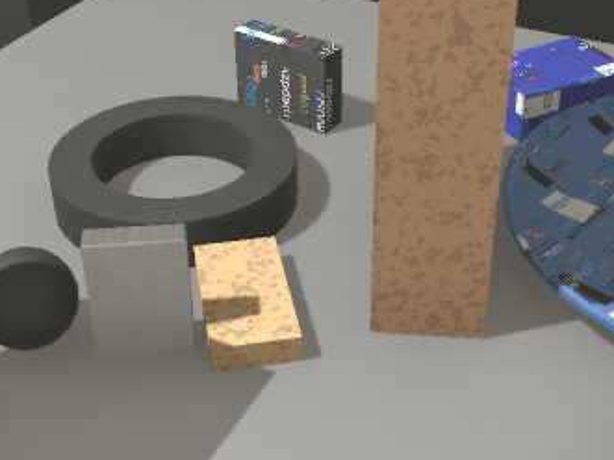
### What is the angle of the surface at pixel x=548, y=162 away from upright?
68°

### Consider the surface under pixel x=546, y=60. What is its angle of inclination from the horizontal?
0°

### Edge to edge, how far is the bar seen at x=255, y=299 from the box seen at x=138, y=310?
0.004 metres

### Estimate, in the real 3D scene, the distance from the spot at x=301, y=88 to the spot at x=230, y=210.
0.117 metres

